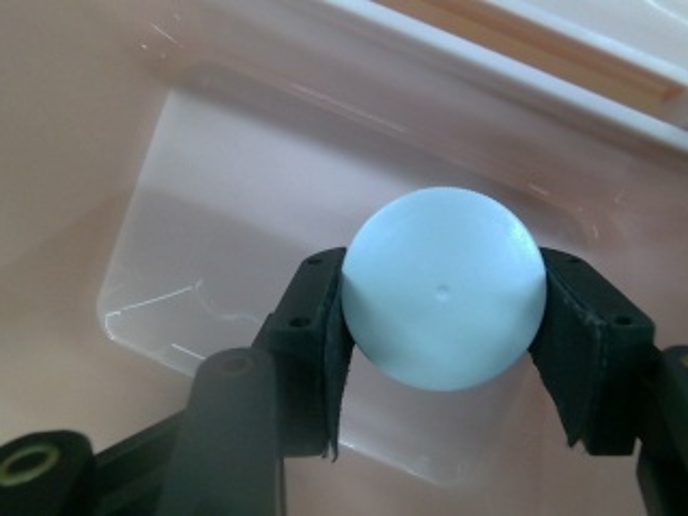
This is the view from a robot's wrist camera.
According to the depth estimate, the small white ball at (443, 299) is 8.9 centimetres from the camera.
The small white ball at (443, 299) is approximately 3.9 centimetres in width.
